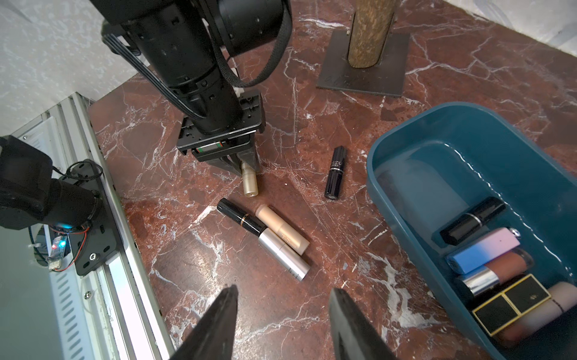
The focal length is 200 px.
**The silver tube at (269, 240), left or right of the fingertips, and how much? Give it in mm. Roughly is fine. Answer in a sentence.**
The horizontal offset in the image from the tool tip to the silver tube at (269, 240) is 18 mm to the left.

**What forward distance along the gripper's pointing direction separates the fingertips from the silver tube at (269, 240)? Give it in mm. Roughly is fine. Answer in a sentence.**
Ignoring sideways offset, the silver tube at (269, 240) is ahead of the fingertips along the tool axis by 144 mm.

**hmm, the teal storage box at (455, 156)... left of my hand or right? Answer in a sentence.**
The lateral correction needed for the teal storage box is to the right.

**Checking: how far is the teal storage box from my camera right now? Give it in mm. Roughly is fine. Answer in a sentence.**
From the viewpoint of this photo, the teal storage box is 284 mm away.

